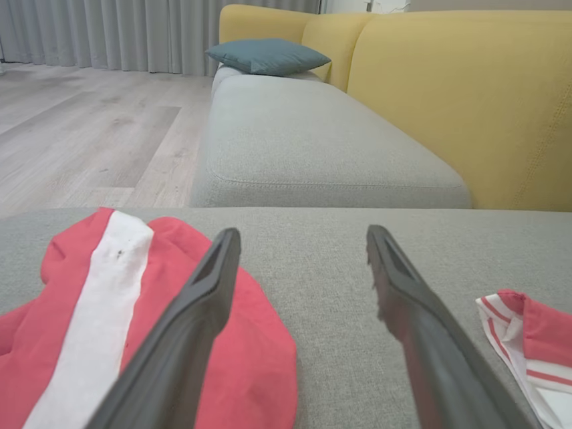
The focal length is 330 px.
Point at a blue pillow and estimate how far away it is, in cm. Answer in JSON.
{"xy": [258, 56], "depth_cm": 152.6}
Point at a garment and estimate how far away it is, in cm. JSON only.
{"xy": [21, 380], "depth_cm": 16.4}
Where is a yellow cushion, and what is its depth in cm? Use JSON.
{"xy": [534, 93], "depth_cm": 58.5}
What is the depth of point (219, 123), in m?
0.81
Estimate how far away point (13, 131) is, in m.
1.51
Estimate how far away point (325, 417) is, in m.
0.19
